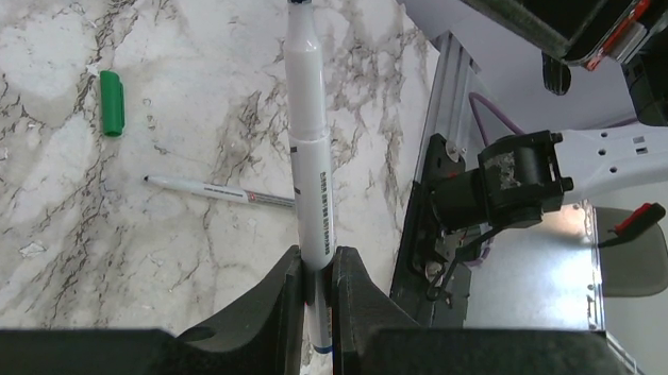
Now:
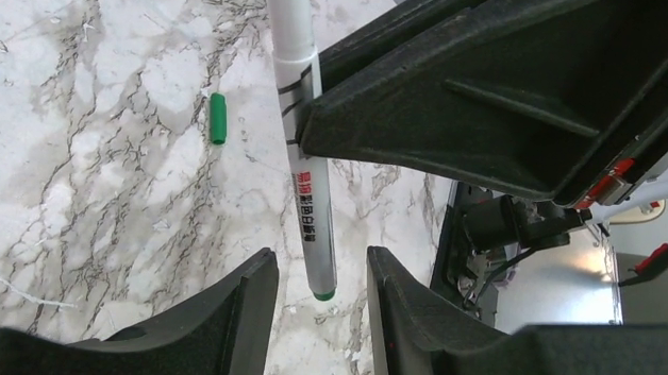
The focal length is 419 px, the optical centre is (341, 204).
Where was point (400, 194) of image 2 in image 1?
[356, 175]
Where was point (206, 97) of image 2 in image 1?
[95, 75]
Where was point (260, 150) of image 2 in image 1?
[173, 138]
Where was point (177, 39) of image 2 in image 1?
[47, 1]
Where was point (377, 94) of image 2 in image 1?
moved
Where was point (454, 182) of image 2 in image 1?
[422, 153]
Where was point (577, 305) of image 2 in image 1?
[555, 274]
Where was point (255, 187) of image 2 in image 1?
[168, 185]
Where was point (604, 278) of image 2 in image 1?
[584, 240]
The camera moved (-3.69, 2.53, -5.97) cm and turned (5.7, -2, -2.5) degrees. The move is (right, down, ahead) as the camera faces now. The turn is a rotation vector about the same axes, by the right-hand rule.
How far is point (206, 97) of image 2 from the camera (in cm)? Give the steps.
Match in image 1: (95, 75)
Lens distortion: small
With the camera's turn undone = (95, 75) rotated by (-5.7, 2, 2.5) degrees = (125, 112)
Disparity in x = 125 - 206 = -81 px
Pixels from centre = 125 - 341 = -216 px
Depth = (focal length * move right - pixels from centre * move ahead) / disparity = (419 * (-3.69) - (-216) * (-5.97)) / (-81) = (-1546.11 - 1289.52) / (-81) = -2835.63 / (-81) = 35.0 cm
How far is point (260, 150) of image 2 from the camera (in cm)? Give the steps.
Match in image 1: (173, 138)
Lens distortion: small
With the camera's turn undone = (173, 138) rotated by (-5.7, 2, 2.5) degrees = (194, 174)
Disparity in x = 194 - 260 = -66 px
Pixels from centre = 194 - 341 = -147 px
Depth = (focal length * move right - pixels from centre * move ahead) / disparity = (419 * (-3.69) - (-147) * (-5.97)) / (-66) = (-1546.11 - 877.59) / (-66) = -2423.7 / (-66) = 36.7 cm
